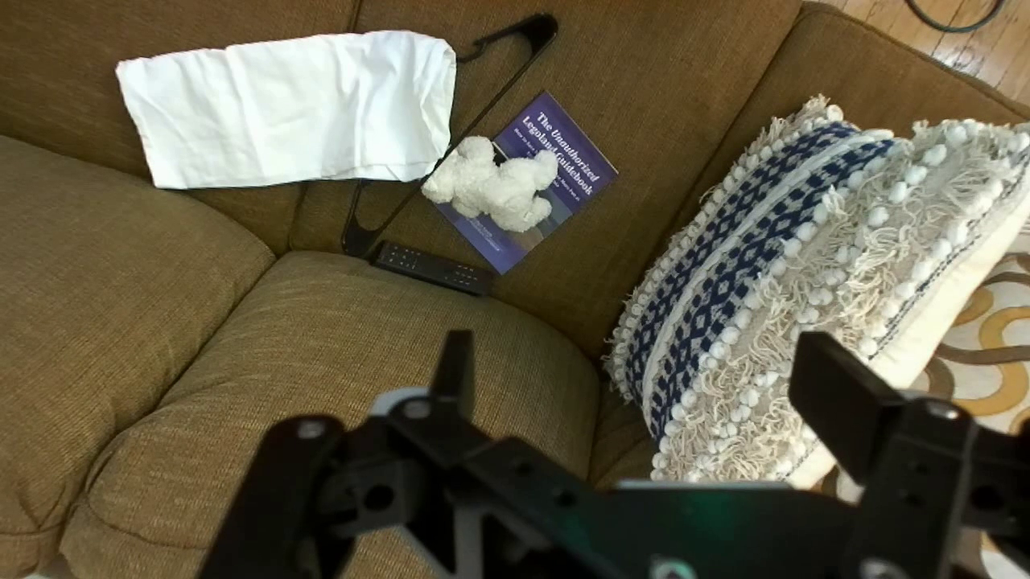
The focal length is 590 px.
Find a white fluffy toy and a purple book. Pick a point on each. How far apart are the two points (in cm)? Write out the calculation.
White fluffy toy: at (504, 189), depth ≈ 79.3 cm
Purple book: at (575, 153), depth ≈ 83.0 cm
Offset across the image ≈ 11.5 cm
Depth offset = 83.0 - 79.3 = 3.7 cm
Total distance = √(offset across the image² + depth offset²) = √(11.5² + 3.7²) = 12.1 cm
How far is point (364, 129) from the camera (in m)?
0.840
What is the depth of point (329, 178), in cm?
89.4
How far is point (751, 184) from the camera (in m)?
0.747
